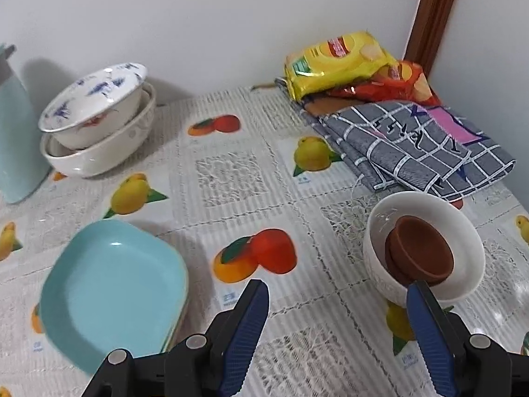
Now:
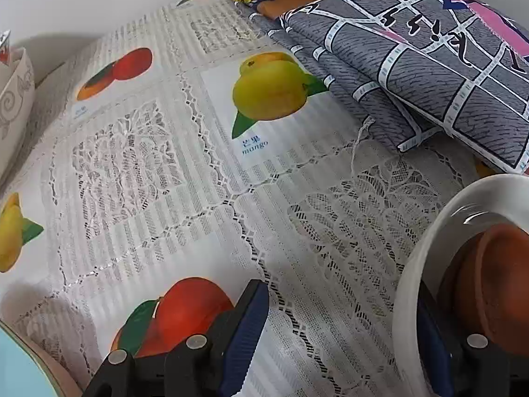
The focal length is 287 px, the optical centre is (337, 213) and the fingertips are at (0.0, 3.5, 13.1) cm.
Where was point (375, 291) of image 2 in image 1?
[358, 247]
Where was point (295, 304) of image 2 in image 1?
[320, 245]
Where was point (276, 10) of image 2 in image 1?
[316, 110]
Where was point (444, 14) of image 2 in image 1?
[410, 119]
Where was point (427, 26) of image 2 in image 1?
[398, 127]
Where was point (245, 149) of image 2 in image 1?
[299, 182]
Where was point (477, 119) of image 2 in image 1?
[407, 171]
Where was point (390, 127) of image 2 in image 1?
[370, 178]
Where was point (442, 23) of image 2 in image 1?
[408, 125]
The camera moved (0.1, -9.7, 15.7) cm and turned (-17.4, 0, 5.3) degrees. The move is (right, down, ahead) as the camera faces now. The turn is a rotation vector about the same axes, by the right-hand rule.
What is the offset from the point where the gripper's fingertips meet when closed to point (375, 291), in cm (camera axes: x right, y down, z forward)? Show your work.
In image 1: (358, 247)
Lens distortion: small
Corrected for the turn = (358, 247) rotated by (17.4, 0, -5.3) degrees = (357, 157)
Shift in y = 157 - 291 = -134 px
Pixels from centre = 157 - 213 = -56 px
Depth = (focal length * move down - pixels from centre * move ahead) / shift = (287 * (-9.7) - (-56) * 15.7) / (-134) = (-2783.9 - (-879.2)) / (-134) = -1904.7 / (-134) = 14.2 cm
Right of the camera ~ 2.0 cm
Down from the camera ~ 4.0 cm
From the fingertips = (right, down, depth) - fingertips = (2.0, 4.0, 14.2) - (0.0, 3.5, 13.1) = (2.0, 0.5, 1.1) cm
Would closing now pinch that exact spot? maybe
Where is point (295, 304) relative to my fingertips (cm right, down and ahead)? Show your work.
In image 1: (320, 245)
Lens distortion: small
Corrected for the turn = (320, 245) rotated by (17.4, 0, -5.3) degrees = (319, 159)
Shift in y = 159 - 304 = -145 px
Pixels from centre = 159 - 213 = -54 px
Depth = (focal length * move down - pixels from centre * move ahead) / shift = (287 * (-9.7) - (-54) * 15.7) / (-145) = (-2783.9 - (-847.8)) / (-145) = -1936.1 / (-145) = 13.4 cm
Right of the camera ~ -2.0 cm
Down from the camera ~ 4.4 cm
From the fingertips = (right, down, depth) - fingertips = (-2.0, 4.4, 13.4) - (0.0, 3.5, 13.1) = (-2.0, 0.9, 0.3) cm
Would closing now pinch that exact spot? maybe
